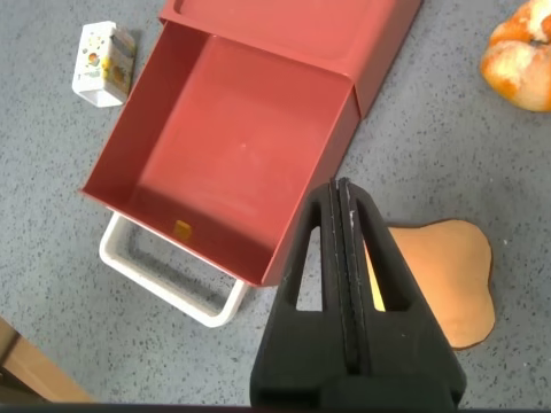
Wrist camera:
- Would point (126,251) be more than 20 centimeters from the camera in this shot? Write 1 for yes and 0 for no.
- 1
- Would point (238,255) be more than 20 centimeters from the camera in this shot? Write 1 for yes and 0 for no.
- 1
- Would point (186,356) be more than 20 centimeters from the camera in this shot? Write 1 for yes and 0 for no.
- 1
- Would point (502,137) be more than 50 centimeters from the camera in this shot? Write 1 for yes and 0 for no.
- 0
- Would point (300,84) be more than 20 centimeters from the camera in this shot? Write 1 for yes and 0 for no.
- 1
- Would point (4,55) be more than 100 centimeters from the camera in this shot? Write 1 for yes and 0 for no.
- 0
